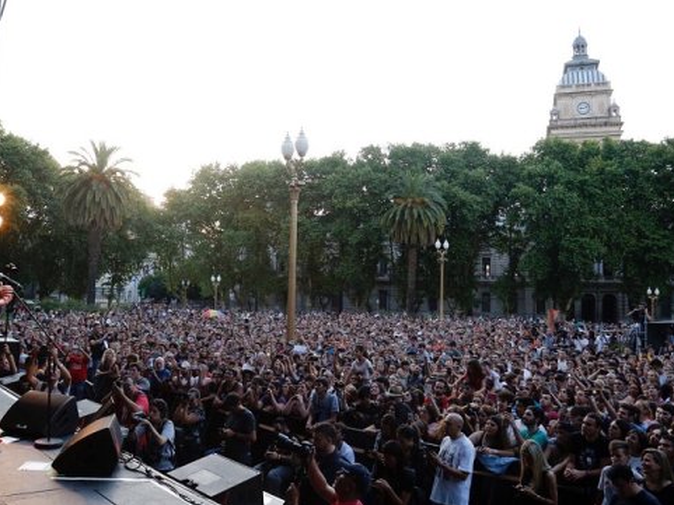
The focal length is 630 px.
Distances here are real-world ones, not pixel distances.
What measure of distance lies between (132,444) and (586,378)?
7.91 m

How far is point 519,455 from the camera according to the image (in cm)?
689

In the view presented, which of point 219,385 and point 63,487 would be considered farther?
point 219,385

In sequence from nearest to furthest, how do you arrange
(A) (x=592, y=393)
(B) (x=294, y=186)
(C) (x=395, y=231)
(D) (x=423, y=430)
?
1. (D) (x=423, y=430)
2. (A) (x=592, y=393)
3. (B) (x=294, y=186)
4. (C) (x=395, y=231)

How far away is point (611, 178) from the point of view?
4526 cm

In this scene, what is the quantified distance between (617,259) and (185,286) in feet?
134

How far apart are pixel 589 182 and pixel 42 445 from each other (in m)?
44.5

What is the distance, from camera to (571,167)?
4690 centimetres

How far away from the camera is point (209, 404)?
973 centimetres

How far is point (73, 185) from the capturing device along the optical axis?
3924cm

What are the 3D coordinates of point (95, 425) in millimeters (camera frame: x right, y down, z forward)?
(-1825, 1316, 4717)

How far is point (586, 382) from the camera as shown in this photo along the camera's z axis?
1063cm

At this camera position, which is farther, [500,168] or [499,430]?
[500,168]

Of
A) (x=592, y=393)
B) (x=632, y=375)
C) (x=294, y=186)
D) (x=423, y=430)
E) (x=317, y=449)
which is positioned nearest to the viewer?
(x=317, y=449)

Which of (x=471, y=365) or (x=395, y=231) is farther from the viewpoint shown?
(x=395, y=231)

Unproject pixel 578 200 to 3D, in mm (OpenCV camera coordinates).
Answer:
(16227, -3502, 43645)

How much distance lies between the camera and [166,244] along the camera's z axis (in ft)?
166

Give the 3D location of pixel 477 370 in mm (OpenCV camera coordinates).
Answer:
(2289, 1929, 10521)

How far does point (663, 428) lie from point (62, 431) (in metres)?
6.12

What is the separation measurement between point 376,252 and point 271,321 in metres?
20.2

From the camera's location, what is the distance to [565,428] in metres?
7.07

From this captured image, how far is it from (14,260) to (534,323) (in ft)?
113

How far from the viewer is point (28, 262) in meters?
43.5
